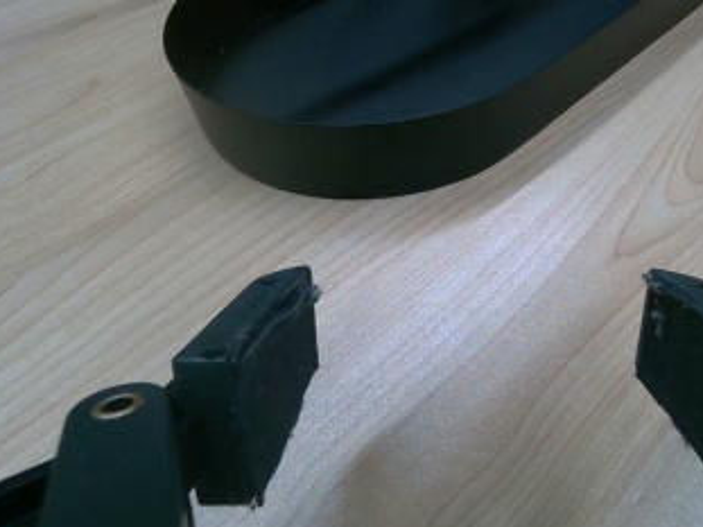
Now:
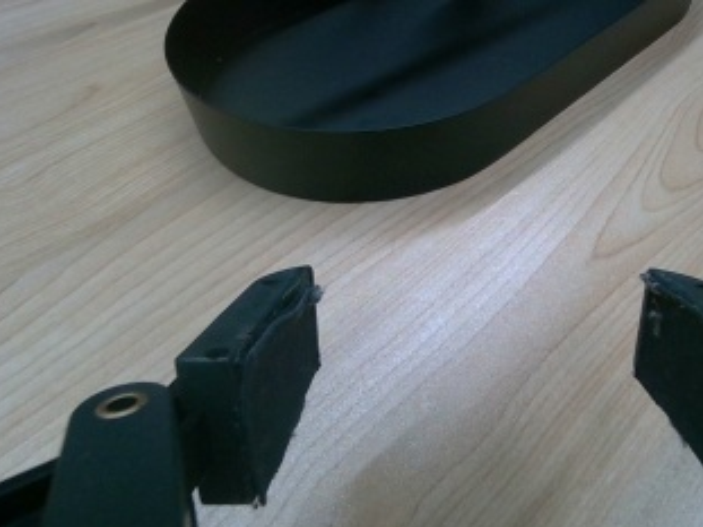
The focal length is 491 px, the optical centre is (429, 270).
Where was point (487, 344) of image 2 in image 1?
[502, 350]
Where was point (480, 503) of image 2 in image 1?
[496, 523]
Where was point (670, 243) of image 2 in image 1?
[697, 240]
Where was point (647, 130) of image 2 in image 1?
[671, 118]
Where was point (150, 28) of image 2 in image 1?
[151, 19]
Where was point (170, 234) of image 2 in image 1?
[171, 233]
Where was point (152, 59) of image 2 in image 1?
[154, 51]
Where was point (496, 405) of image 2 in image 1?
[512, 417]
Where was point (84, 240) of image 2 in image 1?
[84, 241]
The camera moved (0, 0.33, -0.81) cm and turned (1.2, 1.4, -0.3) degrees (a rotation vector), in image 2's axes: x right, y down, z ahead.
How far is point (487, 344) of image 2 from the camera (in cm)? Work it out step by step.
In image 1: (502, 350)
Lens distortion: small
Corrected for the turn = (502, 350) rotated by (-1.2, -1.4, 0.3) degrees = (490, 361)
Shift in y = 361 - 344 = 17 px
Pixels from centre = 361 - 270 = 91 px
Depth = (focal length * move down - pixels from centre * move ahead) / shift = (491 * 0.33 - 91 * (-0.81)) / 17 = (162.03 - (-73.71)) / 17 = 235.74 / 17 = 13.9 cm
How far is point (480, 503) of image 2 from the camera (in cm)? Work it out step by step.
In image 1: (496, 523)
Lens distortion: small
Corrected for the turn = (496, 523) rotated by (-1.2, -1.4, 0.3) degrees = (483, 536)
Shift in y = 536 - 503 = 33 px
Pixels from centre = 536 - 270 = 266 px
Depth = (focal length * move down - pixels from centre * move ahead) / shift = (491 * 0.33 - 266 * (-0.81)) / 33 = (162.03 - (-215.46)) / 33 = 377.49 / 33 = 11.4 cm
